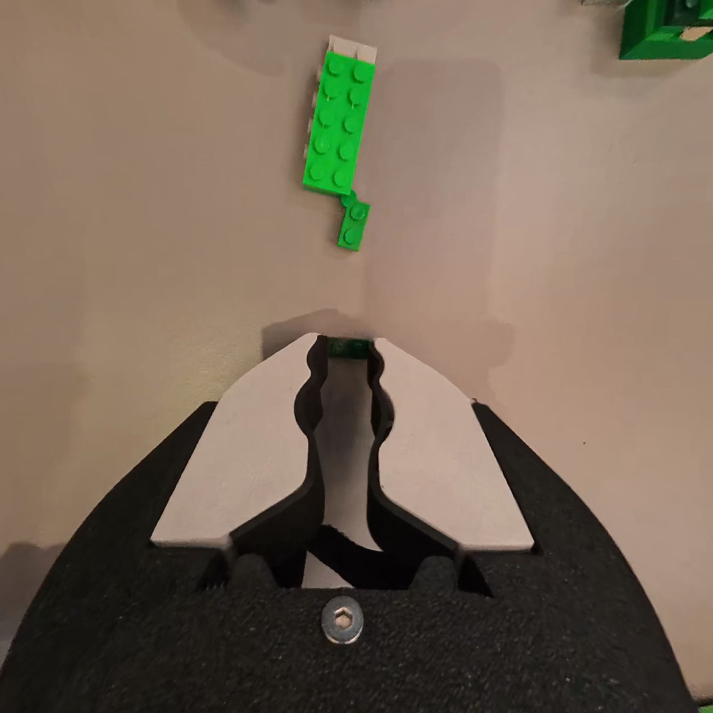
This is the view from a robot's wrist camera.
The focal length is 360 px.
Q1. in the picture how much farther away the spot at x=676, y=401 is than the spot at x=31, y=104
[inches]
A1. 2.0

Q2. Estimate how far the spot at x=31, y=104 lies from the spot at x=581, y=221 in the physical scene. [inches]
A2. 7.8

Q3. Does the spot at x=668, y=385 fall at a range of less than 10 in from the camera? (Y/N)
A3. Y.

